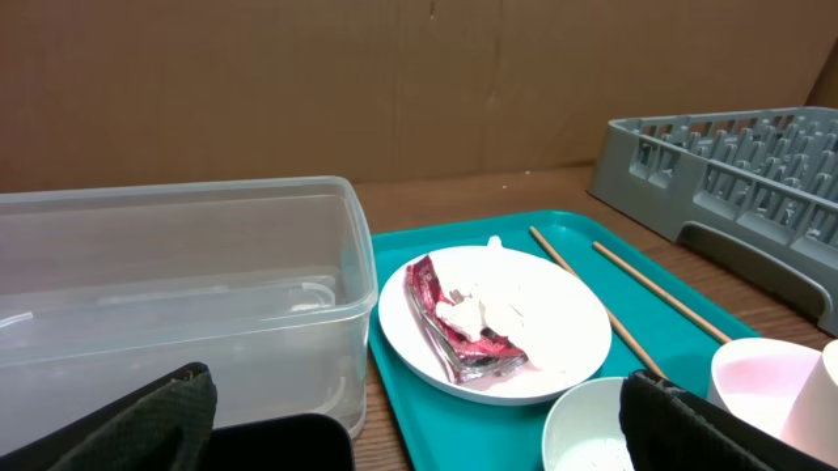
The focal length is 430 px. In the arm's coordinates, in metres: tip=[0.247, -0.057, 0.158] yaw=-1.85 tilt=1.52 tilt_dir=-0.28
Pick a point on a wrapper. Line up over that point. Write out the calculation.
Wrapper: pixel (451, 334)
Spot straight below the gripper: below the image
Offset right in the image ≈ 0.031 m
Offset up in the image ≈ 0.176 m
Image right, in the arm's axes = (cos(yaw), sin(yaw)) = (cos(-1.85), sin(-1.85)) = (-0.276, -0.961)
Image up, in the arm's axes = (-sin(yaw), cos(yaw)) = (0.961, -0.276)
Move = offset right · image right + offset up · image up = 0.031 · (-0.276, -0.961) + 0.176 · (0.961, -0.276) = (0.161, -0.078) m
New position = tip + move = (0.247, -0.057) + (0.161, -0.078) = (0.408, -0.135) m
Length of the move = √(0.161² + (-0.078)²) = 0.179 m
Lined up before moving (within 0.02 m)? 0.179 ≥ 0.02, so no
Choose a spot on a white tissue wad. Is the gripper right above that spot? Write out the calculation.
White tissue wad: pixel (491, 308)
Spot straight below the gripper: below the image
Offset right in the image ≈ 0.062 m
Offset up in the image ≈ 0.195 m
Image right, in the arm's axes = (cos(yaw), sin(yaw)) = (cos(-1.85), sin(-1.85)) = (-0.276, -0.961)
Image up, in the arm's axes = (-sin(yaw), cos(yaw)) = (0.961, -0.276)
Move = offset right · image right + offset up · image up = 0.062 · (-0.276, -0.961) + 0.195 · (0.961, -0.276) = (0.170, -0.113) m
New position = tip + move = (0.247, -0.057) + (0.170, -0.113) = (0.417, -0.170) m
Length of the move = √(0.170² + (-0.113)²) = 0.204 m
Lined up (within 0.02 m)? 0.204 ≥ 0.02, so no
